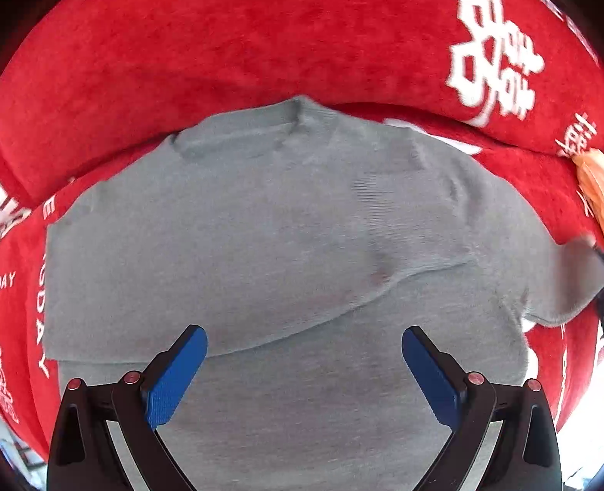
<question>Estimate how far from the lens the grey sweater near (x=286, y=242) is. No need to be exact. Tell me briefly.</question>
<answer>175 mm or so.</answer>
<question>Estimate how far from the lens the red blanket near (x=209, y=65) is. No need to be exact. Tell me briefly.</question>
<answer>123 mm or so.</answer>
<question>Estimate how far from the lens point (x=312, y=317) is. No need to be exact. Tell me briefly.</question>
<answer>157 mm or so.</answer>
<question>Estimate how far from the lens point (x=472, y=327) is. No need to be exact. Tell me briefly.</question>
<answer>149 mm or so.</answer>
<question>Estimate how far from the lens point (x=480, y=234) is. No need to be exact. Tell me briefly.</question>
<answer>176 mm or so.</answer>
<question>Estimate how far from the lens point (x=398, y=211) is. No need to be exact. Tell me briefly.</question>
<answer>185 mm or so.</answer>
<question>How far would I have to move to get from the red blanket near (x=209, y=65) to the grey sweater near (x=286, y=242) in a straight line? No need to be exact. Tell me briefly.</question>
<answer>approx 147 mm</answer>
<question>If you measured straight from point (x=472, y=327) to point (x=312, y=317) with a ruler, what would you get? No need to be exact. Tell me briefly.</question>
<answer>The distance is about 135 mm.</answer>
